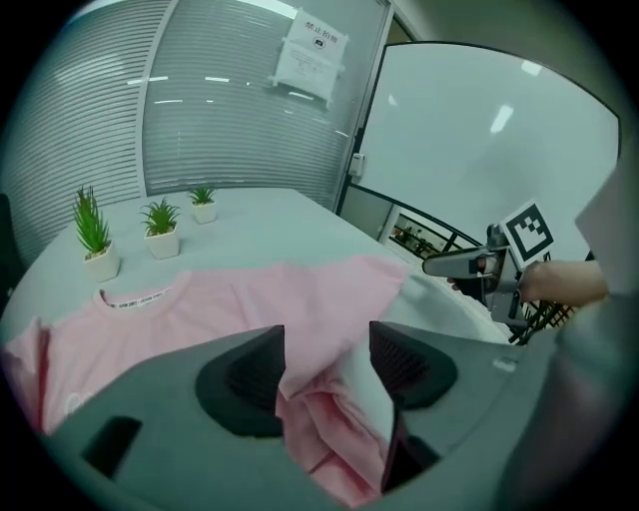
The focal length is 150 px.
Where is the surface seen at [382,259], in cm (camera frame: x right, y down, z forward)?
(12.9, 1.5, 31.7)

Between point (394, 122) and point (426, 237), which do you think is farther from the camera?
point (426, 237)

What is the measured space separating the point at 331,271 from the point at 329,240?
0.373 ft

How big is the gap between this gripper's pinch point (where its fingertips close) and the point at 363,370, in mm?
76

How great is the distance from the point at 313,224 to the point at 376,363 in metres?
0.360

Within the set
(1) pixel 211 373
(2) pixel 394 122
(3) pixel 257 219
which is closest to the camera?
(1) pixel 211 373

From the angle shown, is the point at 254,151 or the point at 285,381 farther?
the point at 254,151

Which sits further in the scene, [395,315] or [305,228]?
[305,228]

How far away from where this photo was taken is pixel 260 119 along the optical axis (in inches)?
20.04

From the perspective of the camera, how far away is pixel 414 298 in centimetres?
23.6

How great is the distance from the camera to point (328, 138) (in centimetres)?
75.4

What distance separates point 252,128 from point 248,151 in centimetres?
10.6

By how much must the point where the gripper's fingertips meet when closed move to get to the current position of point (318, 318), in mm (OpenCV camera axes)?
(-15, 20, 49)

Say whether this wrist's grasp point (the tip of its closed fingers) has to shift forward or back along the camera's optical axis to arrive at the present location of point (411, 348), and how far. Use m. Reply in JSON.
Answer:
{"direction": "back", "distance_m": 0.056}

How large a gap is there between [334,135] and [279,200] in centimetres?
60.7

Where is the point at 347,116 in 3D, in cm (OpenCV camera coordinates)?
(14.5, -83.1, 72.0)

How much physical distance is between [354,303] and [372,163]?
0.745m

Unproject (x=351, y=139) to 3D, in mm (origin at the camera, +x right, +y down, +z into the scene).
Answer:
(177, -724, 814)

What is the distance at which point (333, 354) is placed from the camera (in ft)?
0.407

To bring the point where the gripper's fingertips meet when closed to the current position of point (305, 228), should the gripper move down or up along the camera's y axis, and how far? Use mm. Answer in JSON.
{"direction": "up", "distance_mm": 117}

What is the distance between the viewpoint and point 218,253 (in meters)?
0.225

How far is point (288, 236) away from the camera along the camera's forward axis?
320 mm

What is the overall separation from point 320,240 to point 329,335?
223 mm

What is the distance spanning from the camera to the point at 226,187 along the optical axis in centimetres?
59.9

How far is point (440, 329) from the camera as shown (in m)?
0.187

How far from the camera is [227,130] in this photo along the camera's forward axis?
18.20 inches

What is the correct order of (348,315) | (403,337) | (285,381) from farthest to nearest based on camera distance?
(348,315) > (285,381) > (403,337)
